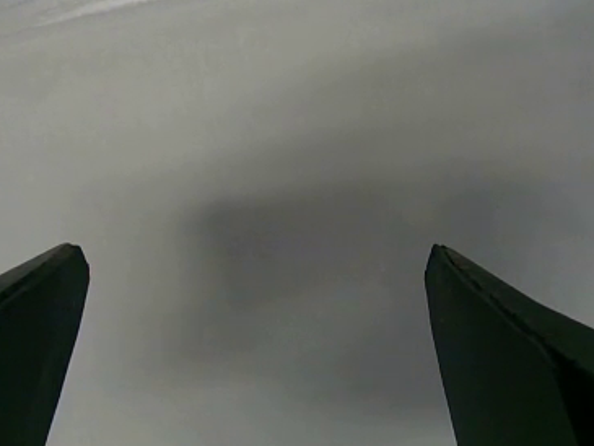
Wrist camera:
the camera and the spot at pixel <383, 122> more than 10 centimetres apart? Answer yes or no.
Yes
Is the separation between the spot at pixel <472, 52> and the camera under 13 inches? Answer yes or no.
Yes
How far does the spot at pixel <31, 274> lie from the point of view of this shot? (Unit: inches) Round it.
5
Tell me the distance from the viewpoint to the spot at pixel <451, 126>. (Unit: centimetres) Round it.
19
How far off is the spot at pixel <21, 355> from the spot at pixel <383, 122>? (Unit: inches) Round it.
5
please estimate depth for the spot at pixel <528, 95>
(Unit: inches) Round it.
7
